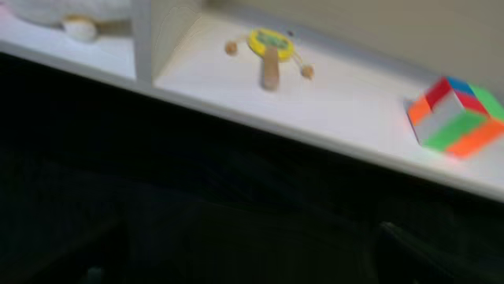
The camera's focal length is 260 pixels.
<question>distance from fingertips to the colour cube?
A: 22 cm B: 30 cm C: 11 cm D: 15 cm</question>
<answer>A</answer>
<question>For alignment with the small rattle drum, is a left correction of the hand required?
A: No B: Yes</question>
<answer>A</answer>
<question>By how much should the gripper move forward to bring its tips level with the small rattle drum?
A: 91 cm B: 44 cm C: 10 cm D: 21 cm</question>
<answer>D</answer>
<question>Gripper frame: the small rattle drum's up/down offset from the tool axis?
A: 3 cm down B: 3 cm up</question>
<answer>B</answer>
